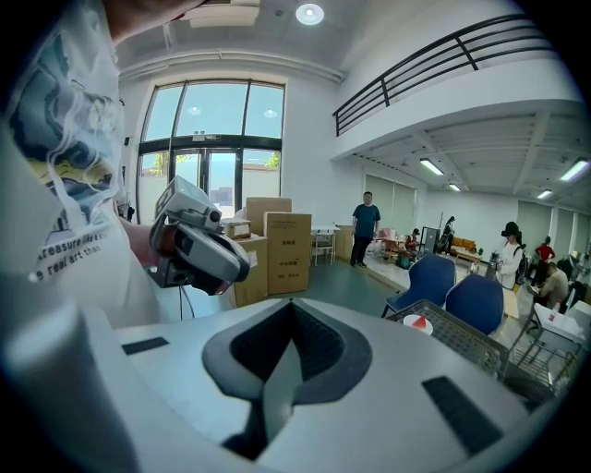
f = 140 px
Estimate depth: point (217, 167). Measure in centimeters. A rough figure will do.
Close to 285cm.
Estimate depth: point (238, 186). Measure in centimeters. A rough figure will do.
Close to 305cm.
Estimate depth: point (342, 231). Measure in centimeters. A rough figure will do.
Close to 361cm.
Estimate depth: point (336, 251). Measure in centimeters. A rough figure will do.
Close to 365cm.
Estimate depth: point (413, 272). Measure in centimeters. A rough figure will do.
Close to 107cm.
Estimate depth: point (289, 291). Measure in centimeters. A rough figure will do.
Close to 187cm.
